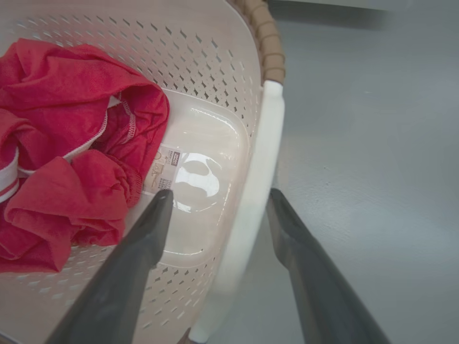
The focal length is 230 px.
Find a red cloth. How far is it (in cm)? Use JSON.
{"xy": [7, 220], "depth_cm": 15.7}
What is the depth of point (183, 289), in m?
0.20
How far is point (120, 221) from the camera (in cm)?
22.5
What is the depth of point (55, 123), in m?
0.20
